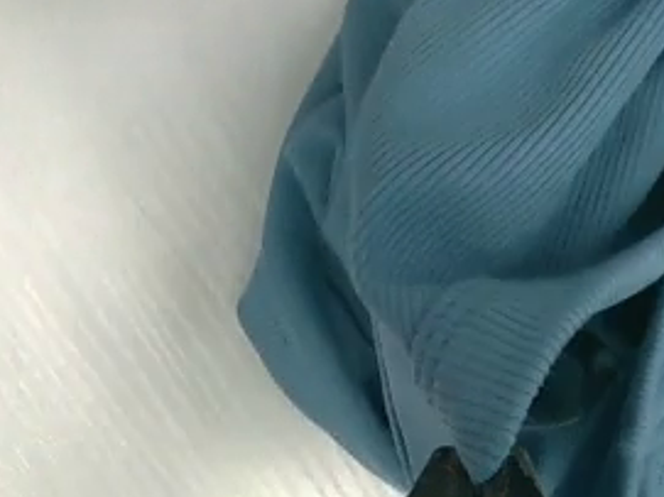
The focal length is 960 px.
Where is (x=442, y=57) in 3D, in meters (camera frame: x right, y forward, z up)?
(0.020, 0.170, 0.033)

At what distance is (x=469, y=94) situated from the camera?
0.168m

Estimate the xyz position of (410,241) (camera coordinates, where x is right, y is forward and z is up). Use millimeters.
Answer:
(13, 163, 1)

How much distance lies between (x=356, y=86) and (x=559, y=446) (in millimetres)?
94

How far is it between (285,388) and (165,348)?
0.096ft

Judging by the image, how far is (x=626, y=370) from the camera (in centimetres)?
20.3

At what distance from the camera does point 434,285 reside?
16.0 cm

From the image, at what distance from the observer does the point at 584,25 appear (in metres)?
0.174

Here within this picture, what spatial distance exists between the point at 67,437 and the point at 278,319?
0.057 m

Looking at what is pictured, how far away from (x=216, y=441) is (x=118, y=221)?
57 mm

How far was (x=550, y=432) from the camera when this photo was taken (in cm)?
21.6

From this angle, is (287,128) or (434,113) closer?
(434,113)

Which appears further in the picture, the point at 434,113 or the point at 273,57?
the point at 273,57

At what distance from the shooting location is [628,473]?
21.3cm

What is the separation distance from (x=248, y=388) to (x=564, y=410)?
7.6cm

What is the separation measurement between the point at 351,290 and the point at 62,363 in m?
0.069

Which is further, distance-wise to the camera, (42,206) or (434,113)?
(42,206)

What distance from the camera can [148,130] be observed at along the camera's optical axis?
22.8 cm

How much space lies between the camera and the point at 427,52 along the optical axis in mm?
171

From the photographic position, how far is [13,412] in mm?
229

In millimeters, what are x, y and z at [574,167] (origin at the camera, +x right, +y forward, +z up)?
(42, 166, 14)
